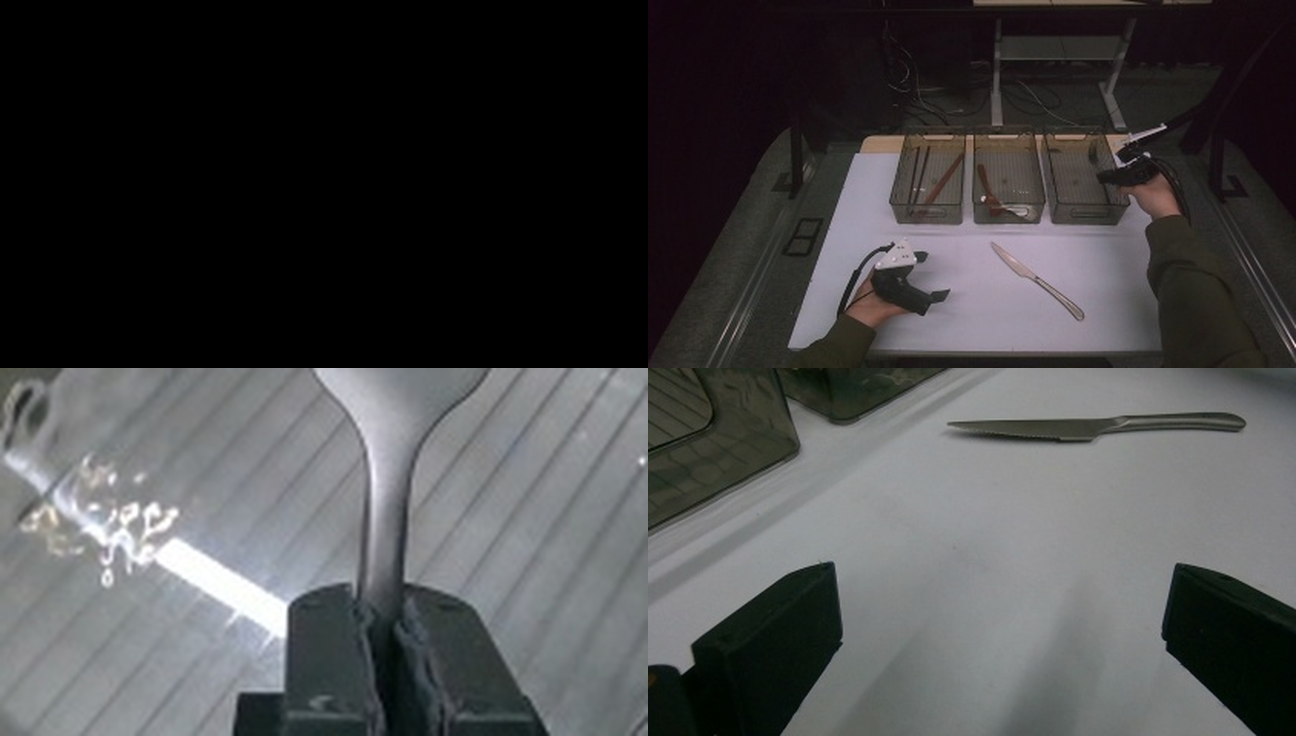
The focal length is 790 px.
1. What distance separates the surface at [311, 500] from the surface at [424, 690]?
About 123 millimetres
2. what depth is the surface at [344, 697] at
About 78 millimetres
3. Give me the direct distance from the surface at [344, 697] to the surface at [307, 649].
About 11 millimetres
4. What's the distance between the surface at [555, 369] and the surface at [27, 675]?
About 160 millimetres
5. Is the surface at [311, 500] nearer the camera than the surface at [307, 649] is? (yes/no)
No
